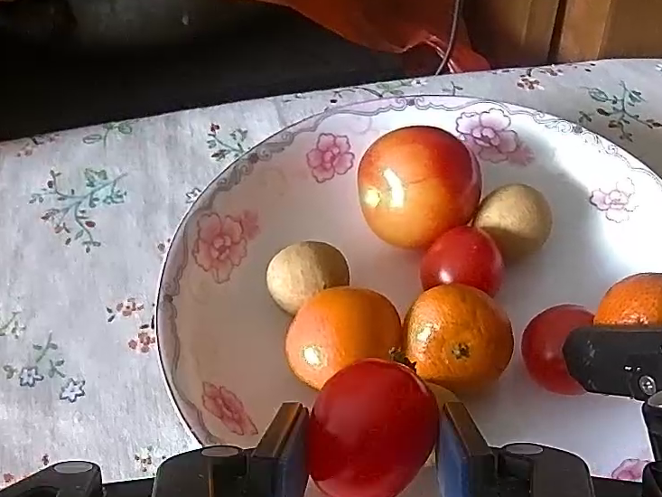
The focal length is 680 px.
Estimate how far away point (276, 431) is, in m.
0.127
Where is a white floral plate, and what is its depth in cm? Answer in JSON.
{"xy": [572, 170], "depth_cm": 24.6}
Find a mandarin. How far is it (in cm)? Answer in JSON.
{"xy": [649, 299], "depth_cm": 16.6}
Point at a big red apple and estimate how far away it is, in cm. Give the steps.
Location: (420, 184)
Endpoints: (363, 216), (470, 151)
Span in the image = √((470 − 363)² + (216 − 151)²) = 125 px
Real span ≈ 4.2 cm
Distance = focal length × real span / span in the image = 680 × 4.2 / 125 = 22.8 cm
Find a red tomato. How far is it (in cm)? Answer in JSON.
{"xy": [371, 446], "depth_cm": 13.8}
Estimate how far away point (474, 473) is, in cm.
10.9
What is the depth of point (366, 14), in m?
0.372
